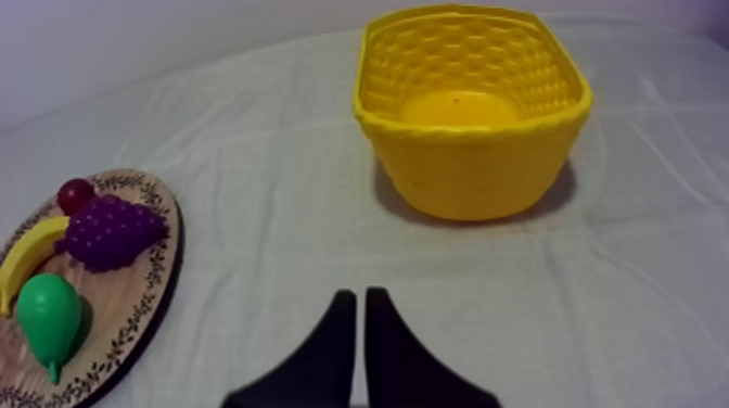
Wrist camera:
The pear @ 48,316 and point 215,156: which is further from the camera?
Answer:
Point 215,156
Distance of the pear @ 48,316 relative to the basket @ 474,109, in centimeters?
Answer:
45.7 centimeters
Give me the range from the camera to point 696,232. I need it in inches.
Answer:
11.7 inches
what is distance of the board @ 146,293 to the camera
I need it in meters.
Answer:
0.304 meters
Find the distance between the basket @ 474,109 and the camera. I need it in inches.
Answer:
17.4 inches
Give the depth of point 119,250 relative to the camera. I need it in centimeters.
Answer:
32.2 centimeters
